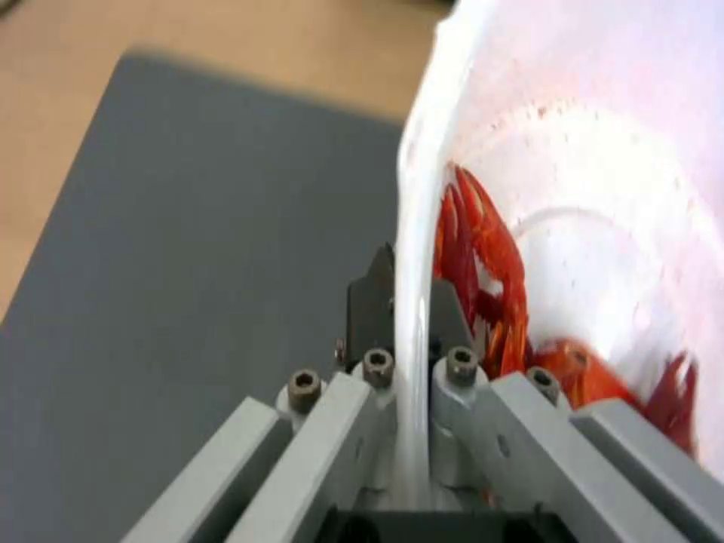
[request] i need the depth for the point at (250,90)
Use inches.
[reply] 13.2 inches
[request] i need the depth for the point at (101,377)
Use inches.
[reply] 9.5 inches
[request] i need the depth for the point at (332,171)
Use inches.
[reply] 12.6 inches
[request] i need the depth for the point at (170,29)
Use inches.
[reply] 13.7 inches
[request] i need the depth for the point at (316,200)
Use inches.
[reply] 12.1 inches
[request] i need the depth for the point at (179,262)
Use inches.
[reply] 10.7 inches
